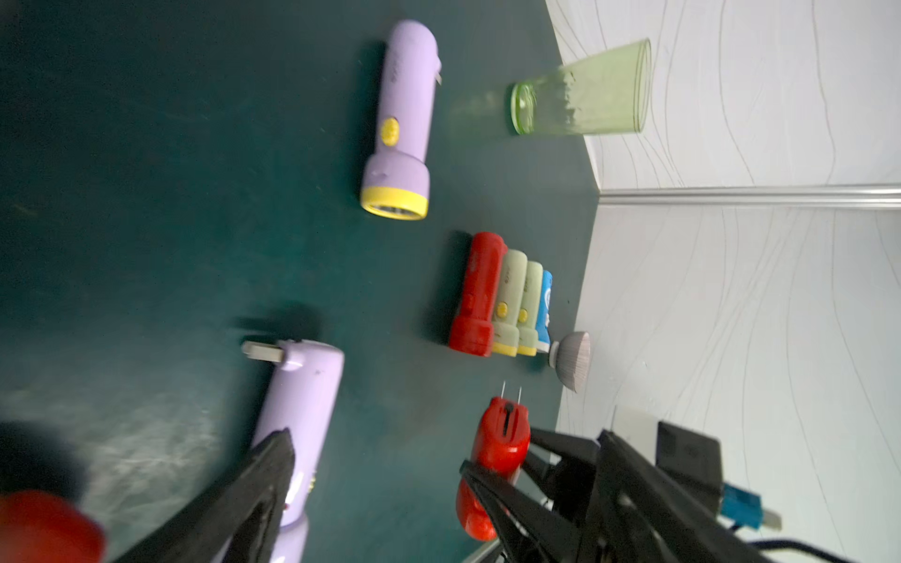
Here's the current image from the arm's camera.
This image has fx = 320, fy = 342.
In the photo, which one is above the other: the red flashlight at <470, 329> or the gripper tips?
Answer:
The red flashlight at <470, 329>
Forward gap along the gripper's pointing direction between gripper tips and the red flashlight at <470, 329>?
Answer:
About 19.1 cm
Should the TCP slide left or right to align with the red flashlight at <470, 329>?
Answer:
Right
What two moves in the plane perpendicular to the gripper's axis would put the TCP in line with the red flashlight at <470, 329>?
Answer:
2.5 cm right, 9.9 cm down
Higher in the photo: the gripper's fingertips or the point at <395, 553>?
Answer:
The gripper's fingertips
